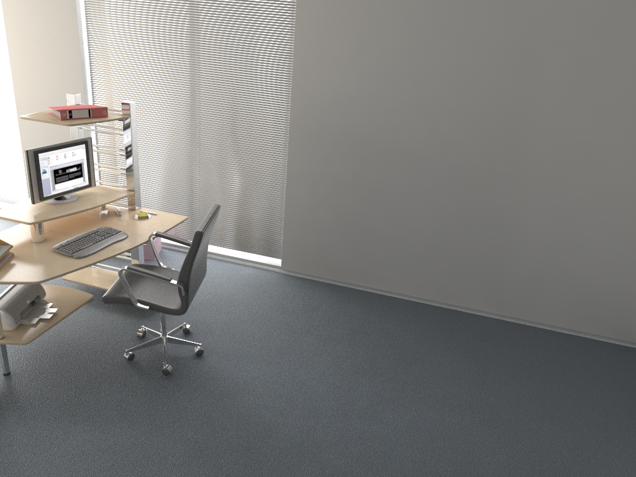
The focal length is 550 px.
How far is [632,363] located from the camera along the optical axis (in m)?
4.20

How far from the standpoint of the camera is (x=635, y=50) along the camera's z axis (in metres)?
3.70

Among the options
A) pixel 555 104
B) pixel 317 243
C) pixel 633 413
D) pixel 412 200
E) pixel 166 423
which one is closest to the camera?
pixel 166 423

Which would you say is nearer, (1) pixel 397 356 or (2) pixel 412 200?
(1) pixel 397 356

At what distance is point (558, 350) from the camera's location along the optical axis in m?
4.29

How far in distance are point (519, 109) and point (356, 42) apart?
1317 millimetres

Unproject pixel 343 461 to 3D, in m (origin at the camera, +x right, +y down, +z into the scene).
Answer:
(0.14, 1.25, 3.09)

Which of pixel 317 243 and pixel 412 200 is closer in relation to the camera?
pixel 412 200

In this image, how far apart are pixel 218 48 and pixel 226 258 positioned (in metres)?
1.89

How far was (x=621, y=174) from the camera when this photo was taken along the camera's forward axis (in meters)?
4.00

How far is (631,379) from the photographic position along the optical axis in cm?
402

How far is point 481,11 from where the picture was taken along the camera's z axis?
3.88 metres

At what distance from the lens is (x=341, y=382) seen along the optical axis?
12.2 feet

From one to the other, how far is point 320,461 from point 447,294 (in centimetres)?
214

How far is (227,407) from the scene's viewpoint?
3417 mm

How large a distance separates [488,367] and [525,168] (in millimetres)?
1525

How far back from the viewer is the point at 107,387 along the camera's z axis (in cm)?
349

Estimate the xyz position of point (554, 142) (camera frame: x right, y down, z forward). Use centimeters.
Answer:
(174, -71, 406)

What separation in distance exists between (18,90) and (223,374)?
3.57 metres

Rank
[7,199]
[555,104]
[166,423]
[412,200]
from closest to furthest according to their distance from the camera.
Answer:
[166,423]
[555,104]
[412,200]
[7,199]

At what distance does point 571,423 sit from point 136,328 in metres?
3.08

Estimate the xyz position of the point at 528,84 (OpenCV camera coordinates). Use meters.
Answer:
(1.51, -1.11, 3.97)

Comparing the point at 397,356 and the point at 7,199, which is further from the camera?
the point at 7,199
